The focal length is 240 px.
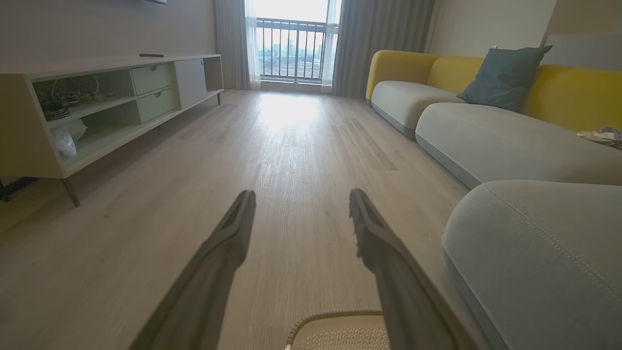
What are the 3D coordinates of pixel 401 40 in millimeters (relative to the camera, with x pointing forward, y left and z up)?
(3276, -1268, 1768)

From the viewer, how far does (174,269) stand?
0.709 metres

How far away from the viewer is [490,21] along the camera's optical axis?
2.158m

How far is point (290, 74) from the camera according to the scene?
3.501 meters

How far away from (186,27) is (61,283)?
7.972ft

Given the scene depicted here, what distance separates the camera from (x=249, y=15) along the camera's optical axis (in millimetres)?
3015

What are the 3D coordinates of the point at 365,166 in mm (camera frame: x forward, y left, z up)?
(1417, -329, 11)

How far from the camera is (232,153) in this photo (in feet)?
4.792

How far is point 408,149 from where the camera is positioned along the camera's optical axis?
1.720 metres

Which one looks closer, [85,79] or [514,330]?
[514,330]

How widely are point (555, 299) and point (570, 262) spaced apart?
6.9cm

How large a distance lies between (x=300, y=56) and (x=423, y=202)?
2.953 m

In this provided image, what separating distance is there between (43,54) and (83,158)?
0.582 metres

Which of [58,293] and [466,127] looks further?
[466,127]

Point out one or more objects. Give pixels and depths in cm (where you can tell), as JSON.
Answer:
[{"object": "low TV cabinet", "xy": [97, 107], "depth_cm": 96.9}, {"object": "balcony window", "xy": [291, 46]}, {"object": "blue-grey pillow", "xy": [503, 78], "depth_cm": 152.1}]

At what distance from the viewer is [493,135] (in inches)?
42.02

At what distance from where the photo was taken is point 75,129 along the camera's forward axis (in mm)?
956

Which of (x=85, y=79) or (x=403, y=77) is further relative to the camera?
(x=403, y=77)
